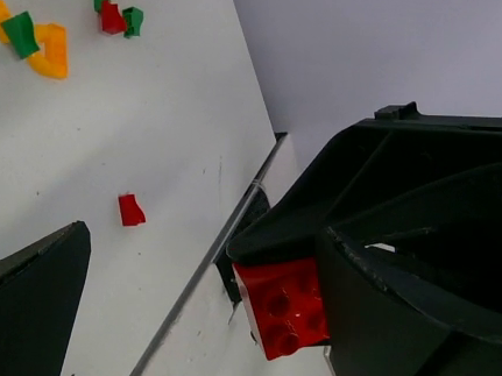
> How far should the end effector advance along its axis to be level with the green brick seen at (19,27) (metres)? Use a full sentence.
Only counting the approach direction, the green brick seen at (19,27) is forward of the fingertip plane by 0.23 m.
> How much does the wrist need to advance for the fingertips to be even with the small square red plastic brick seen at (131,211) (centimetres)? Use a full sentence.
Along the tool axis, the small square red plastic brick seen at (131,211) sits beyond the tool tip by 19 cm.
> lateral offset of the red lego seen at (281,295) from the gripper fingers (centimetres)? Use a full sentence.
The left/right gap between the gripper fingers and the red lego seen at (281,295) measures 3 cm right.
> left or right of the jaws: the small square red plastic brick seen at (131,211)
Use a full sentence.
The lateral correction needed for the small square red plastic brick seen at (131,211) is to the left.
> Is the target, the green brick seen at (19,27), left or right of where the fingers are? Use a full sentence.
For alignment with the green brick seen at (19,27), the direction of travel is left.
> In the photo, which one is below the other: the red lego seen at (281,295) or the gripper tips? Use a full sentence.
In the photo, the red lego seen at (281,295) is below the gripper tips.
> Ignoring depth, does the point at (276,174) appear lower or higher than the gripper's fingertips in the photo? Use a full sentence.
The point at (276,174) is higher in the photo.
